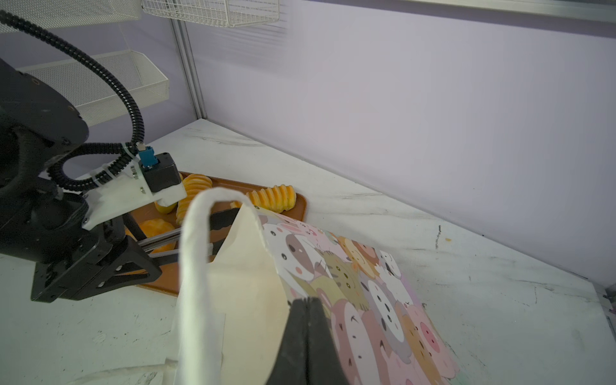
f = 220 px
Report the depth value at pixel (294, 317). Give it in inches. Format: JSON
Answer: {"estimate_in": 3.1}
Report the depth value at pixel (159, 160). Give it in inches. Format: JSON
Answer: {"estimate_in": 9.0}
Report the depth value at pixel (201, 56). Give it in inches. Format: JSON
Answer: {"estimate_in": 27.4}
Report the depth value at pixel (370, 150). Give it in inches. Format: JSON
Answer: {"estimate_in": 21.8}
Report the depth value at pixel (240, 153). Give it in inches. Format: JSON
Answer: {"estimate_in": 26.2}
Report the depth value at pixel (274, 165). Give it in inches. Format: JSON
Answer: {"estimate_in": 24.9}
